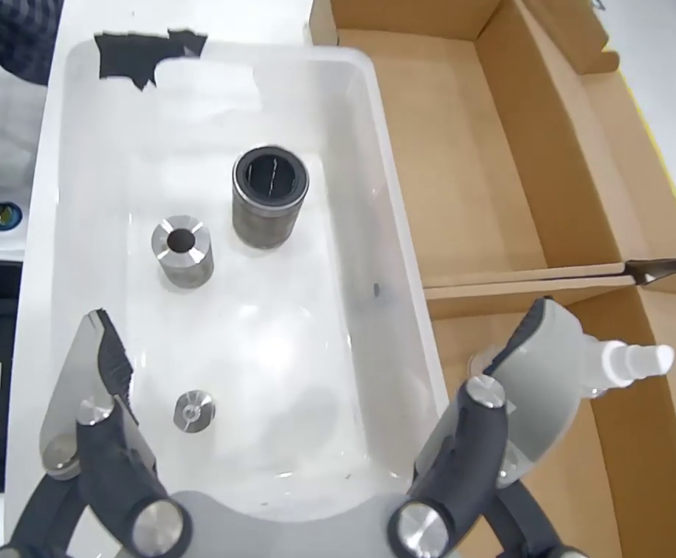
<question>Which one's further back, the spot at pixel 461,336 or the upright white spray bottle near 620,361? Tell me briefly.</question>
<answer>The spot at pixel 461,336 is further away.</answer>
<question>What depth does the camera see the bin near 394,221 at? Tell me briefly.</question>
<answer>That's 21.7 cm.</answer>
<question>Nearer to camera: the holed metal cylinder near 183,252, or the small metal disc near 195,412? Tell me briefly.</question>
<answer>It's the small metal disc.</answer>
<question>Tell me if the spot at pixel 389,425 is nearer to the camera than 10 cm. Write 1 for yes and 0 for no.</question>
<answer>0</answer>
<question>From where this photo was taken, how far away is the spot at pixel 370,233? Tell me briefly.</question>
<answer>Looks like 25.2 cm.</answer>
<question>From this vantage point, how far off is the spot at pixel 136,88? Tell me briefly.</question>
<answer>Around 22.7 cm.</answer>
